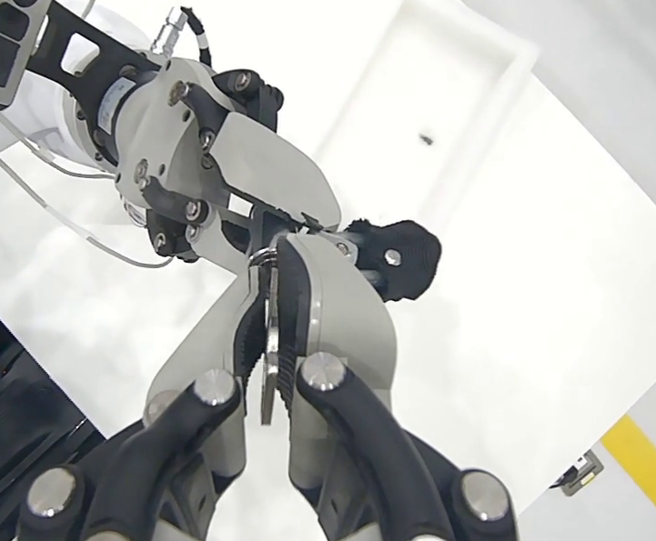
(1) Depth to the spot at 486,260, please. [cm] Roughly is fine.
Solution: It's roughly 47 cm from the lens.
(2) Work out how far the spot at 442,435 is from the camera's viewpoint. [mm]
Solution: Looks like 469 mm.
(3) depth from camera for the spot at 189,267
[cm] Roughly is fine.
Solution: That's 45 cm.
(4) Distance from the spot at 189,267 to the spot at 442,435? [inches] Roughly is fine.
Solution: roughly 13 in
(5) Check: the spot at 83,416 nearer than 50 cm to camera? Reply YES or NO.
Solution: NO.
